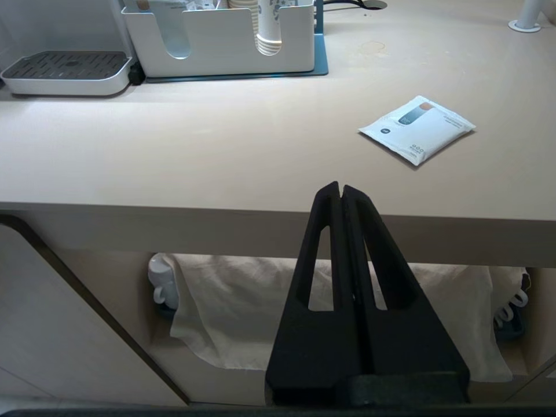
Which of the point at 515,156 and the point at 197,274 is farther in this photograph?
the point at 197,274

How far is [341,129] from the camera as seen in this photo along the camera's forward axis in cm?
50.5

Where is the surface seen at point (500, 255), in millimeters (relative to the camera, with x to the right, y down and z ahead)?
(262, 56, 428)

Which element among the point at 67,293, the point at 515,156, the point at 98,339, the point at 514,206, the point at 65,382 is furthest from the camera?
the point at 65,382

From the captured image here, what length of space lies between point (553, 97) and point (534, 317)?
43.3 centimetres

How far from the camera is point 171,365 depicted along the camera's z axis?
88.1cm

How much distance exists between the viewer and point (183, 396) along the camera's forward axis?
3.371 ft

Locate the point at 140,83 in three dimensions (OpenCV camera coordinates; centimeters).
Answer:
(-21.9, -20.0, 62.5)

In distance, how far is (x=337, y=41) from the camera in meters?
0.685

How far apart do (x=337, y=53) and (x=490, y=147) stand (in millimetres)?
319

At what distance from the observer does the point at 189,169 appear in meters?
0.473

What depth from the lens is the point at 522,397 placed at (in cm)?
80.2

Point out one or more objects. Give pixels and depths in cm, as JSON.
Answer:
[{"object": "tabletop", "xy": [169, 163], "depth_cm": 48.5}]

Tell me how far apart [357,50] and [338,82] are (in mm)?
117

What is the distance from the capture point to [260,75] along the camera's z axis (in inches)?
24.25

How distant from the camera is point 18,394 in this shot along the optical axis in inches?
46.02

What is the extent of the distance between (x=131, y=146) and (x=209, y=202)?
0.161 metres

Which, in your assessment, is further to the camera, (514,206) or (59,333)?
(59,333)
